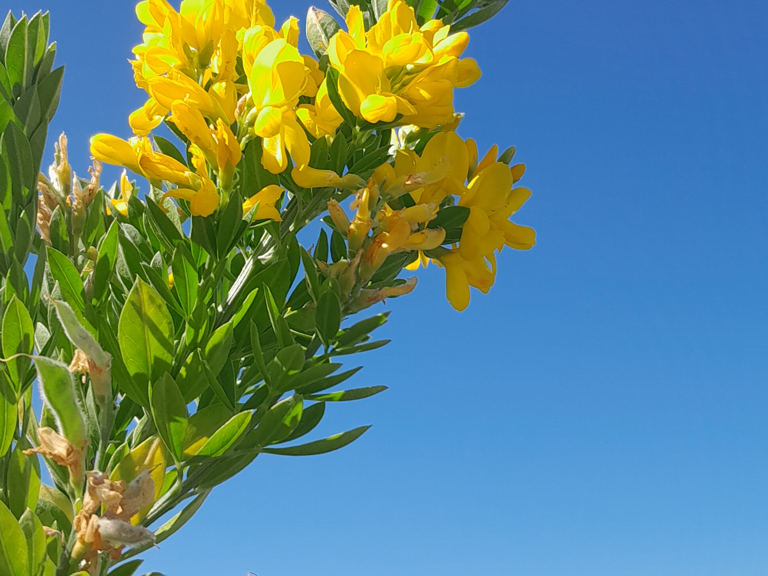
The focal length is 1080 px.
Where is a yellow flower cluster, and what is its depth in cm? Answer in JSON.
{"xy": [272, 90], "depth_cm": 16.6}
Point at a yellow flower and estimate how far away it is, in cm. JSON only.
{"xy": [486, 228], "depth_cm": 18.2}
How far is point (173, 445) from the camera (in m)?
0.15
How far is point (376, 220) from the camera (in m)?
0.17
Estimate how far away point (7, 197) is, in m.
0.17
